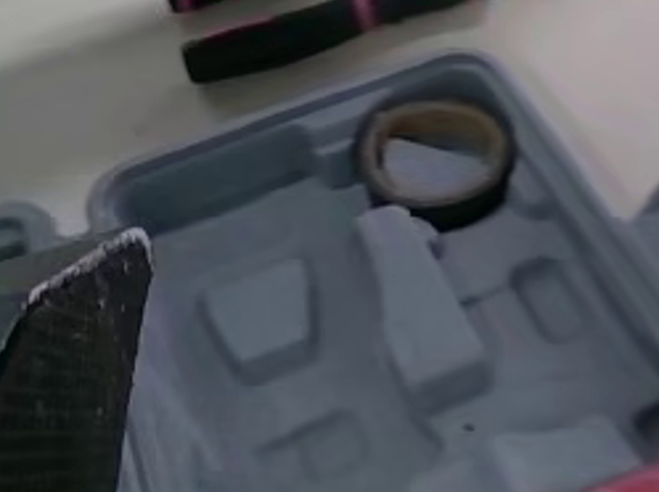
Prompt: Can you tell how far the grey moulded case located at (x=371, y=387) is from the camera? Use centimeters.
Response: It's roughly 24 cm from the lens.

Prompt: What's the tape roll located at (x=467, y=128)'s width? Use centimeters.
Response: About 4 cm across.

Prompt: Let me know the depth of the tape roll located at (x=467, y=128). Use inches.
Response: The camera is 11 in from the tape roll located at (x=467, y=128).

